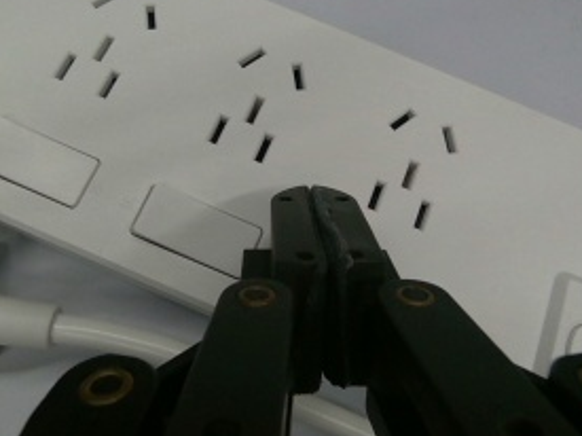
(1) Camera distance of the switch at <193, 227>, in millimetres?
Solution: 110 mm.
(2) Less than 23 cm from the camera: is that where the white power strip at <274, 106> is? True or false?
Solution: True.
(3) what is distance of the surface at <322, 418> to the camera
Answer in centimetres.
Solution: 11.3 cm.
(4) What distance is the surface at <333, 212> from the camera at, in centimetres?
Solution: 9.0 cm.
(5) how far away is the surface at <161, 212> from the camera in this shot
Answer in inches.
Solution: 4.3 in.
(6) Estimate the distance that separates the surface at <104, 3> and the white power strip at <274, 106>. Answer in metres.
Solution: 0.056 m.
